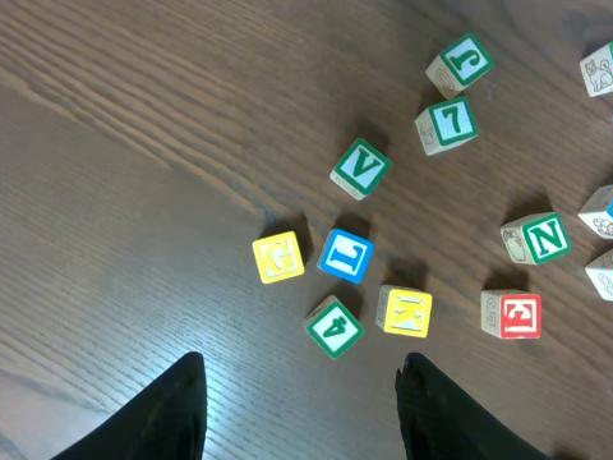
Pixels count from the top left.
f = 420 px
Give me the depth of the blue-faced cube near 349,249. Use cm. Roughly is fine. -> About 28 cm.
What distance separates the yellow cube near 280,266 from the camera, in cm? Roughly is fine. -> About 28 cm.
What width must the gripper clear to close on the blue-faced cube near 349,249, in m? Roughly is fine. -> About 0.03 m.
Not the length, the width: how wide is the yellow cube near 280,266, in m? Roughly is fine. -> About 0.03 m.
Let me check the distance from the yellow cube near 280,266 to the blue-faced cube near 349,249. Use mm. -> About 48 mm.
